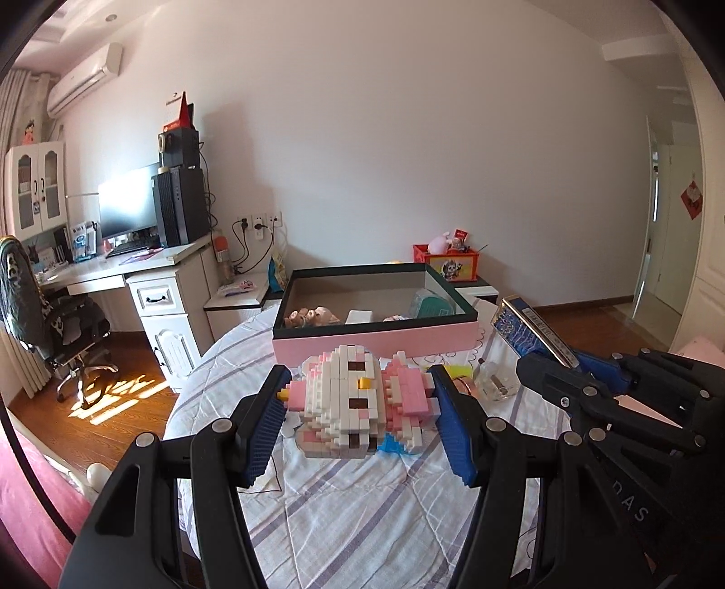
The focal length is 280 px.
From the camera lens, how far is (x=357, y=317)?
423mm

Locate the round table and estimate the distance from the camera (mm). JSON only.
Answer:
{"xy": [344, 512], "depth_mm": 171}

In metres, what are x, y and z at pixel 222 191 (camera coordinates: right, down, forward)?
(-0.726, -0.581, 1.323)

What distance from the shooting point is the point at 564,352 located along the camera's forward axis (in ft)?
0.359

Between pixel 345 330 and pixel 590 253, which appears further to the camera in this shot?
pixel 590 253

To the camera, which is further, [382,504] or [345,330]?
[345,330]

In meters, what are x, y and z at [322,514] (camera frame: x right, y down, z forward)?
(-0.026, 0.170, 0.170)

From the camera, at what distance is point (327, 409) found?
85 mm

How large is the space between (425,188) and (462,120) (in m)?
0.491

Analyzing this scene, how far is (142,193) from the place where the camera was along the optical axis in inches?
43.93

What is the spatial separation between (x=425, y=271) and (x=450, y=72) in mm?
1441

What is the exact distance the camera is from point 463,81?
3.861 ft

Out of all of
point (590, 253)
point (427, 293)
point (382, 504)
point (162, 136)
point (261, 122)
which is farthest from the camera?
point (590, 253)

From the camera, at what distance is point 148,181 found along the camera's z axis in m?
1.099

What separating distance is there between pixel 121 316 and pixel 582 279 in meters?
3.669

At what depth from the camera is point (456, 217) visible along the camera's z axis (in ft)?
4.916

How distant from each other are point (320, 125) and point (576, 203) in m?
1.849

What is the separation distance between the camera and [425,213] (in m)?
1.479
